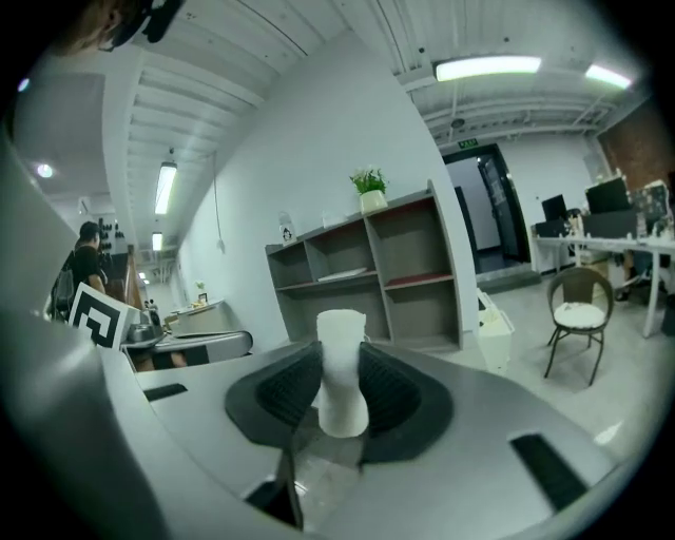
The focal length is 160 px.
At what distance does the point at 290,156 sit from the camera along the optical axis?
2.787 ft

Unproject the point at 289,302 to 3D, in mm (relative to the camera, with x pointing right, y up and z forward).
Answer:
(-303, -211, 922)

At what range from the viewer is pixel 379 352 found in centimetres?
9.1

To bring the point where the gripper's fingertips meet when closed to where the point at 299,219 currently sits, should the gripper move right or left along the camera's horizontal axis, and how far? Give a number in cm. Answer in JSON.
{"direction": "left", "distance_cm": 22.7}

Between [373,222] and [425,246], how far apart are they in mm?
225

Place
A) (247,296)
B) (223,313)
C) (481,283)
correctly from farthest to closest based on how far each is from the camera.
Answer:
1. (481,283)
2. (223,313)
3. (247,296)

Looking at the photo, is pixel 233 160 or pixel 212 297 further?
pixel 212 297

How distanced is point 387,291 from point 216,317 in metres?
1.584

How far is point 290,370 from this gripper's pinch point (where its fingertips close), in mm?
38

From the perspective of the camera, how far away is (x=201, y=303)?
1.235 metres

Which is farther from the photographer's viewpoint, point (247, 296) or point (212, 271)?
point (212, 271)

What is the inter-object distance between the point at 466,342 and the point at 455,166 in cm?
375.8

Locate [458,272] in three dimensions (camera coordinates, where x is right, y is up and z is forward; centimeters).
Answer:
(45.2, -2.1, 52.6)

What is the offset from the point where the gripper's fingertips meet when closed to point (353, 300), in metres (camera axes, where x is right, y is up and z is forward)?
(0.076, -0.109, 0.664)

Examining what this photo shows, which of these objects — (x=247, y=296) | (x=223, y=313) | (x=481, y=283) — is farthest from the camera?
(x=481, y=283)

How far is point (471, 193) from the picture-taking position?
2.550 m

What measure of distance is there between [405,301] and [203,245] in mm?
2567

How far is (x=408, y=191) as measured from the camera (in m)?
0.576

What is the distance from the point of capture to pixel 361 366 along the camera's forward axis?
100 millimetres

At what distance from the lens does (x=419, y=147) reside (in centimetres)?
52.1

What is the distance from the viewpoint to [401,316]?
66.0 centimetres

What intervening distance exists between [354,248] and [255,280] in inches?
35.57

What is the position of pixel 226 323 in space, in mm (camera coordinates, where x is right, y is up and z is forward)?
(-1442, -713, 1710)

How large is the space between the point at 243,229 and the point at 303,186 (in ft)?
2.405

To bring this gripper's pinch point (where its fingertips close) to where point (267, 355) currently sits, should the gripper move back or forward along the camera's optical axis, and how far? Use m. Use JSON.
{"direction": "back", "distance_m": 0.028}

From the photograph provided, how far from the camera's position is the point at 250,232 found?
115.2cm

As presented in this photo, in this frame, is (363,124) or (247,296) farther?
(247,296)
